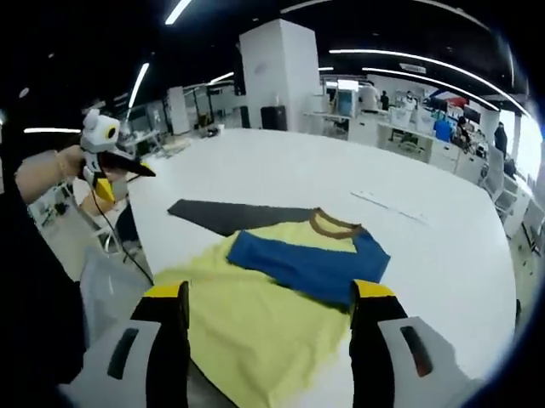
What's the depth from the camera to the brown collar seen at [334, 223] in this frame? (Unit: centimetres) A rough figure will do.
Close to 42 centimeters.
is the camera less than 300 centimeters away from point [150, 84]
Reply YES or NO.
NO
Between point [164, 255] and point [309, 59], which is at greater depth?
Point [309, 59].
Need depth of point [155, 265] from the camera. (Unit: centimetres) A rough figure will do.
Looks like 36 centimeters.
